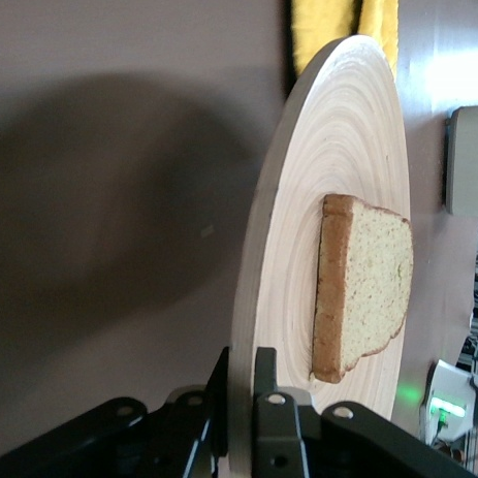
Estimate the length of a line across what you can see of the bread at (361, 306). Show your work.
Actual size ≈ 10.1 cm
Edge pixels: (357, 362), (369, 204)
Apparent size = √((369 − 357)² + (362 − 204)²) = 158 px
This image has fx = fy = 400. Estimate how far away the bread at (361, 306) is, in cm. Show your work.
Distance from the camera = focal length × actual size ÷ apparent size = 400 × 10.1 ÷ 158 = 25.6 cm
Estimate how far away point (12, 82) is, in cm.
17.9
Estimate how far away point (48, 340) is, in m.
0.20
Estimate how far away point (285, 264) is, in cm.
20.4
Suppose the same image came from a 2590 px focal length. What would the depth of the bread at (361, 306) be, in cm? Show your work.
Distance from the camera = focal length × actual size ÷ apparent size = 2590 × 10.1 ÷ 158 = 165.6 cm
